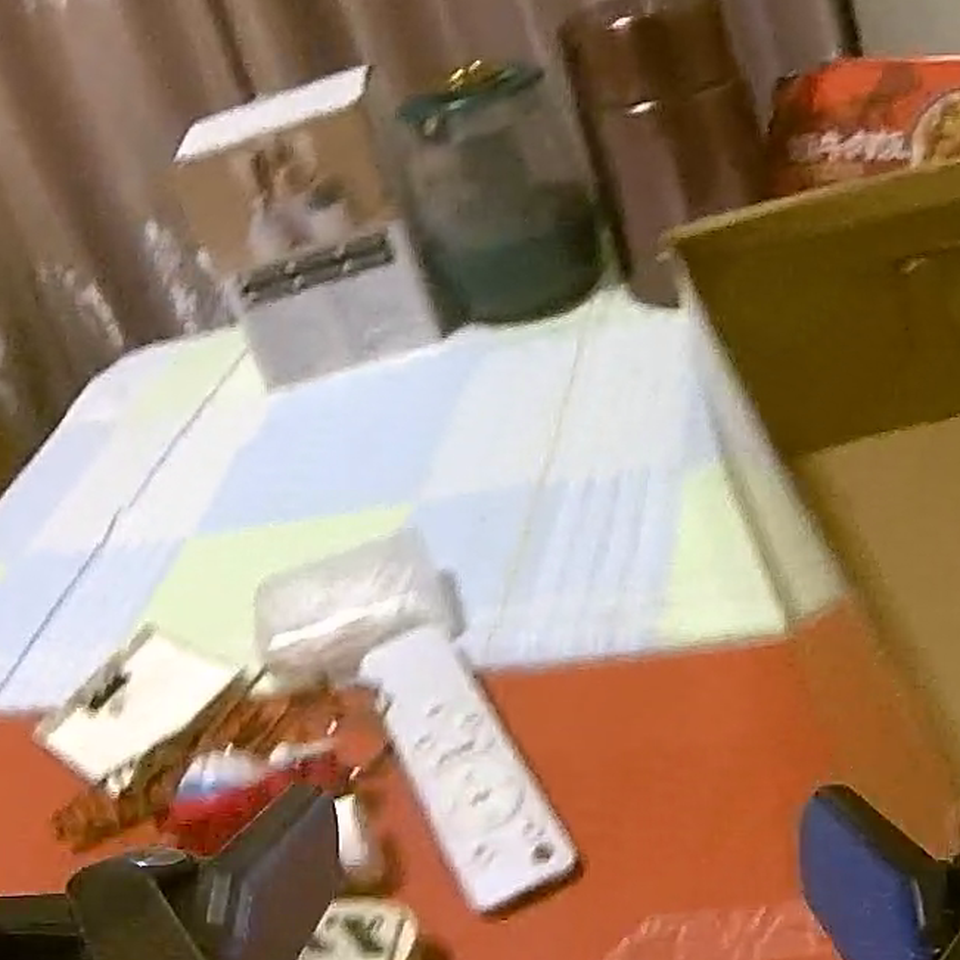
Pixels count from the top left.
Q: Check whether the width of the white remote is under 3 in. Reply YES or NO.
A: YES
Q: What's the z-distance of the white remote from the camera? Answer in inches. Roughly is fine. Tell me briefly.
A: Around 15 in.
